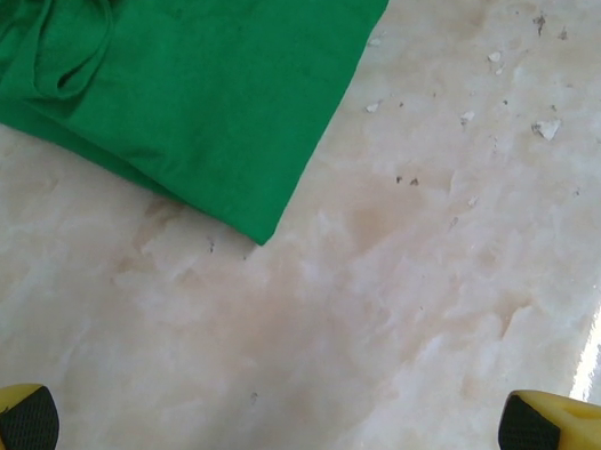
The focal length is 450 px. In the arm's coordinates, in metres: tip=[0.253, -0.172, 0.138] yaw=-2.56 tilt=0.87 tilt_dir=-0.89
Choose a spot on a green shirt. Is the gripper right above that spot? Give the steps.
Green shirt: at (202, 83)
Going straight down, the gripper lands at: (307, 428)
Error right in the image ≈ -0.049 m
Error up in the image ≈ 0.169 m
Image right, in the arm's axes = (cos(yaw), sin(yaw)) = (cos(-2.56), sin(-2.56)) = (-0.836, -0.549)
Image up, in the arm's axes = (-sin(yaw), cos(yaw)) = (0.549, -0.836)
Move = error right · image right + error up · image up = -0.049 · (-0.836, -0.549) + 0.169 · (0.549, -0.836) = (0.134, -0.114) m
New position = tip + move = (0.253, -0.172) + (0.134, -0.114) = (0.387, -0.286) m
Distance to move = √(0.134² + (-0.114)²) = 0.176 m
Lined up (within 0.02 m)? 0.176 ≥ 0.02, so no
